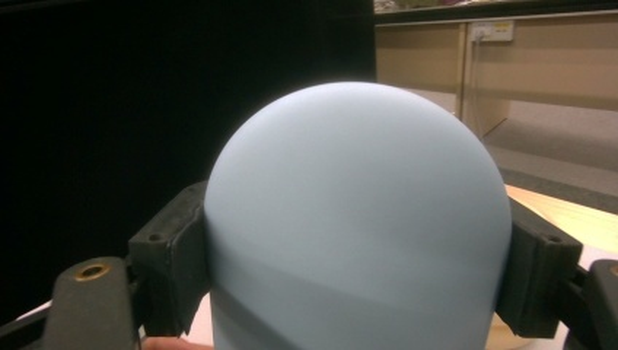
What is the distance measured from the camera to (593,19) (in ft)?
3.926

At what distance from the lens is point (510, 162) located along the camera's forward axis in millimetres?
1639

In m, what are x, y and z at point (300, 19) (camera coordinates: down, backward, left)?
(-0.651, -1.325, 0.031)

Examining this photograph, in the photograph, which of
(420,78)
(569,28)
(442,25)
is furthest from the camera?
(420,78)

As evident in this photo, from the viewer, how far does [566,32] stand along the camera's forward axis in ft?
4.143

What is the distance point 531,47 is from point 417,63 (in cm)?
51.3

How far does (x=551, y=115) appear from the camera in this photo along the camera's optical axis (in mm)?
1965

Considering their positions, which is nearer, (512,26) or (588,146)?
(512,26)

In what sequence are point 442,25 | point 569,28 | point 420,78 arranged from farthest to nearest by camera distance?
point 420,78 > point 442,25 > point 569,28

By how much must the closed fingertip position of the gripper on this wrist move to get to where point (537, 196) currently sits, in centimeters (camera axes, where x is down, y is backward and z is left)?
(2.3, -32.6, -31.0)

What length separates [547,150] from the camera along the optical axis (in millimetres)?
1661

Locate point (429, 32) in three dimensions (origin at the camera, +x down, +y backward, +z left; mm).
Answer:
(-715, -1586, -608)

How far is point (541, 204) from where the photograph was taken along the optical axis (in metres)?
0.419

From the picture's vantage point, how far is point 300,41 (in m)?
1.352

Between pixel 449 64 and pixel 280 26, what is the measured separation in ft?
2.935

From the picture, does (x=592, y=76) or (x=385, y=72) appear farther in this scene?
(x=385, y=72)

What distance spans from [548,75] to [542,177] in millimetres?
466

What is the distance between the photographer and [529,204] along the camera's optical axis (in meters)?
0.422

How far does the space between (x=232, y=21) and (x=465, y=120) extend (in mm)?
1272

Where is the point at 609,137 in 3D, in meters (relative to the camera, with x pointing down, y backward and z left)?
(-0.196, -1.661, -1.589)

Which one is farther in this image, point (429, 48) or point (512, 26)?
point (429, 48)

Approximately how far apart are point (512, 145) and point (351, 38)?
1.134 meters

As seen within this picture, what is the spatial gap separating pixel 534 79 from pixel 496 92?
160 millimetres

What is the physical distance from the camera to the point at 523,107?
212.5 cm

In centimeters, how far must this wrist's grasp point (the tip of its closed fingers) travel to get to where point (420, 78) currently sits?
181.2
